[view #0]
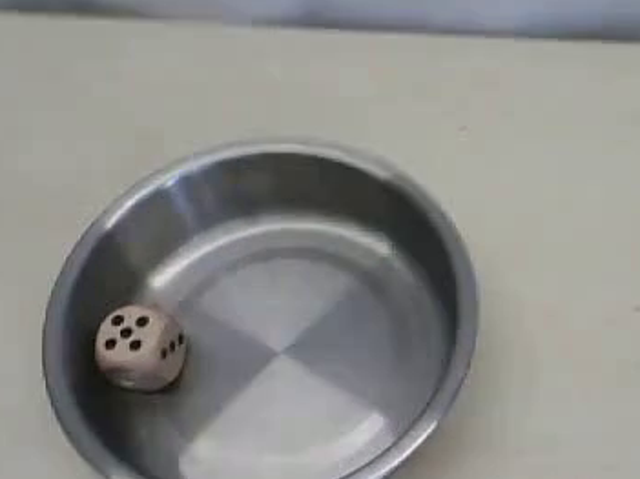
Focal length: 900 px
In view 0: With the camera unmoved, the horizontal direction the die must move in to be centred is right.
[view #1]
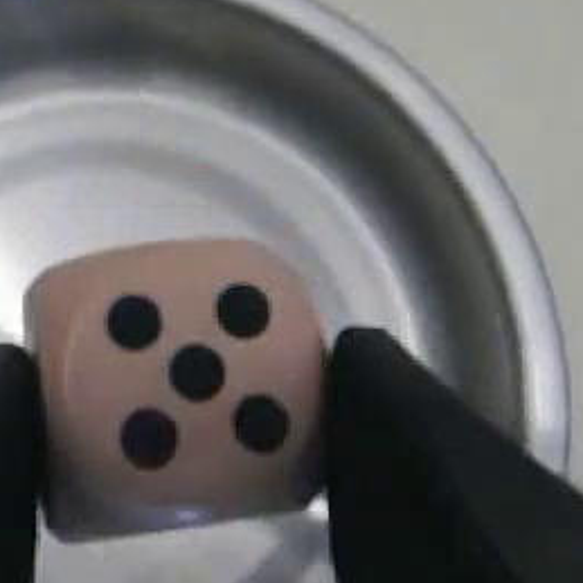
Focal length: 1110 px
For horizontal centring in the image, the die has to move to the right.
